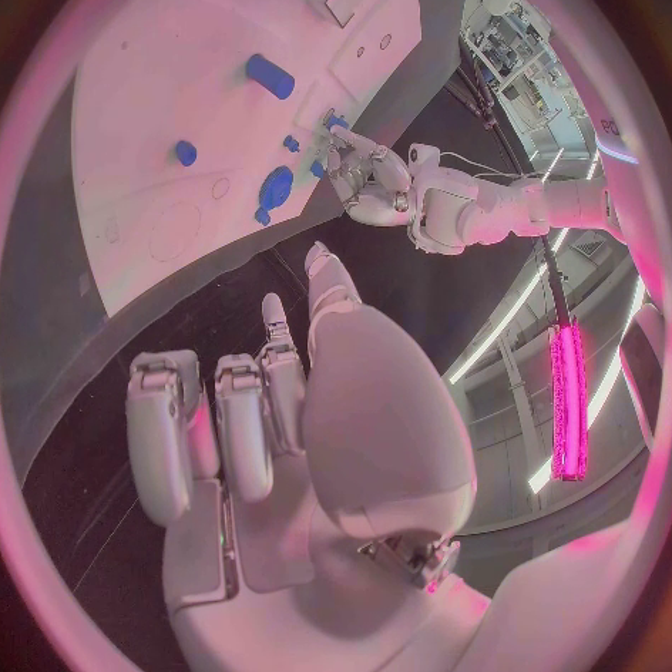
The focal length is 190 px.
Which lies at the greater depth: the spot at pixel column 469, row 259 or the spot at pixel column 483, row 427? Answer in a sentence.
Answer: Between the spot at pixel column 469, row 259 and the spot at pixel column 483, row 427, the object deeper in the scene is the spot at pixel column 483, row 427.
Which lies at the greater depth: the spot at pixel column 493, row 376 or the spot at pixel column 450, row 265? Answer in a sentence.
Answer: Between the spot at pixel column 493, row 376 and the spot at pixel column 450, row 265, the object deeper in the scene is the spot at pixel column 493, row 376.
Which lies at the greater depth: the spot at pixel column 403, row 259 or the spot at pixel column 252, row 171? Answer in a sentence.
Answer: Between the spot at pixel column 403, row 259 and the spot at pixel column 252, row 171, the object deeper in the scene is the spot at pixel column 403, row 259.
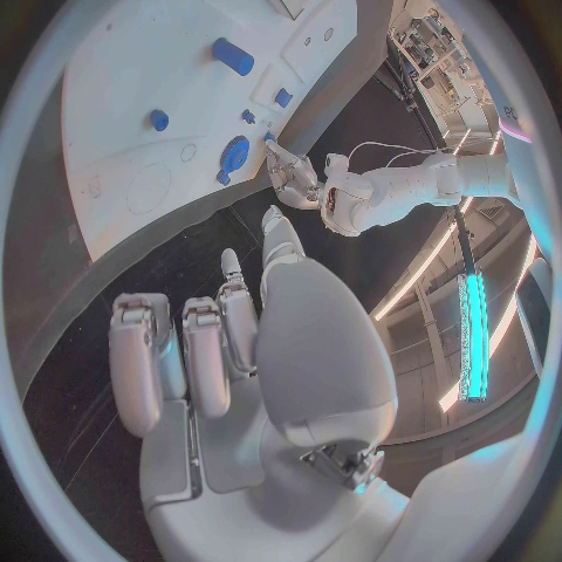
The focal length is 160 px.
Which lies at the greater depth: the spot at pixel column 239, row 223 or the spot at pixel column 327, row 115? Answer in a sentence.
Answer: Between the spot at pixel column 239, row 223 and the spot at pixel column 327, row 115, the object deeper in the scene is the spot at pixel column 239, row 223.
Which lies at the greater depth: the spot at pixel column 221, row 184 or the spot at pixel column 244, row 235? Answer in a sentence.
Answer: Between the spot at pixel column 221, row 184 and the spot at pixel column 244, row 235, the object deeper in the scene is the spot at pixel column 244, row 235.
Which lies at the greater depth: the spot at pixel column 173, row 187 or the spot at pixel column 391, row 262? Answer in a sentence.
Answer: Between the spot at pixel column 173, row 187 and the spot at pixel column 391, row 262, the object deeper in the scene is the spot at pixel column 391, row 262.
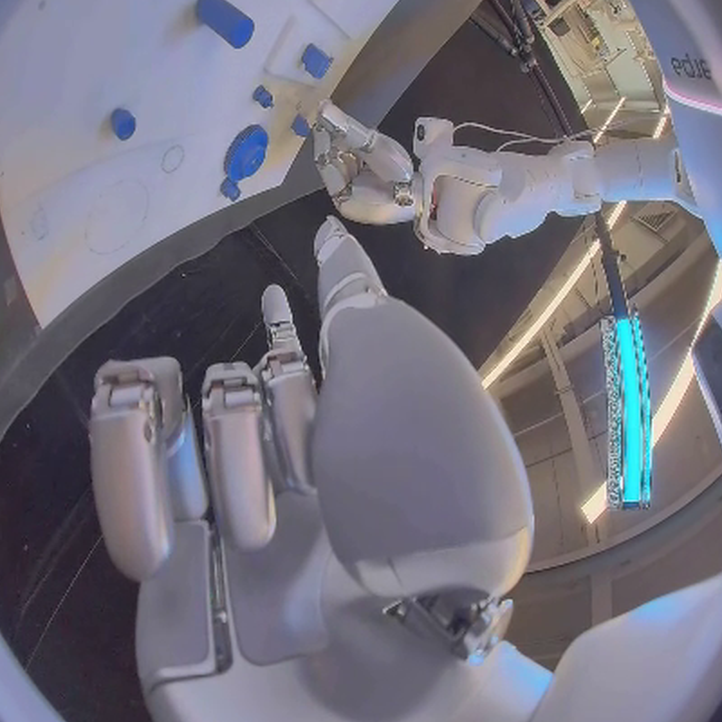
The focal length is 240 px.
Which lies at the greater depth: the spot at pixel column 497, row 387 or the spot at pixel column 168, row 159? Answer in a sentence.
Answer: Between the spot at pixel column 497, row 387 and the spot at pixel column 168, row 159, the object deeper in the scene is the spot at pixel column 497, row 387.
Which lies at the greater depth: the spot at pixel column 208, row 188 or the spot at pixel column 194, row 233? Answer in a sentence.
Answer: Between the spot at pixel column 208, row 188 and the spot at pixel column 194, row 233, the object deeper in the scene is the spot at pixel column 194, row 233.
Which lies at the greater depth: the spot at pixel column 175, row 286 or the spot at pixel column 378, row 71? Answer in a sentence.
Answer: Between the spot at pixel column 175, row 286 and the spot at pixel column 378, row 71, the object deeper in the scene is the spot at pixel column 175, row 286.
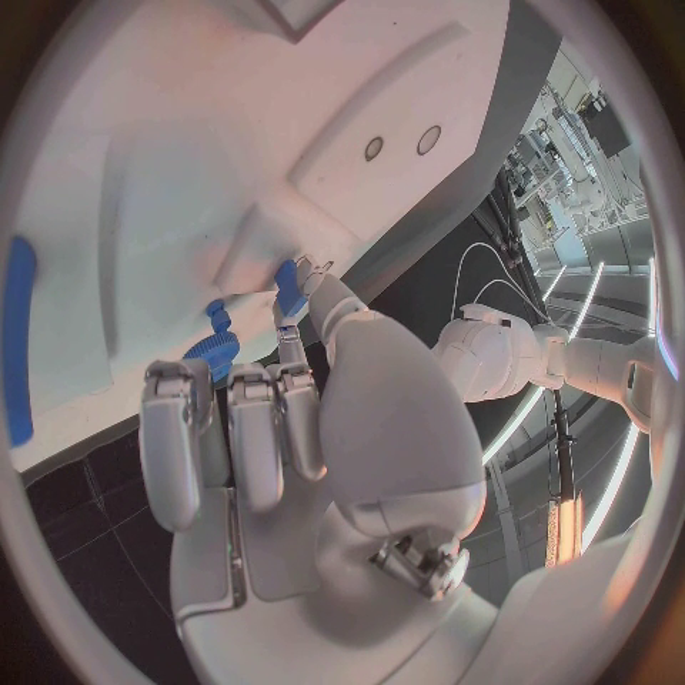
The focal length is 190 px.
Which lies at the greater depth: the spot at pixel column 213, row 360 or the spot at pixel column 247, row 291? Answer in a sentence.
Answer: Between the spot at pixel column 213, row 360 and the spot at pixel column 247, row 291, the object deeper in the scene is the spot at pixel column 213, row 360.
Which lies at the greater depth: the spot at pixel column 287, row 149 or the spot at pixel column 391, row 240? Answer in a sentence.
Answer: Between the spot at pixel column 287, row 149 and the spot at pixel column 391, row 240, the object deeper in the scene is the spot at pixel column 391, row 240.
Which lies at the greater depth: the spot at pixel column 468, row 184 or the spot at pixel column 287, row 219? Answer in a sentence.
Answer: Between the spot at pixel column 468, row 184 and the spot at pixel column 287, row 219, the object deeper in the scene is the spot at pixel column 468, row 184.
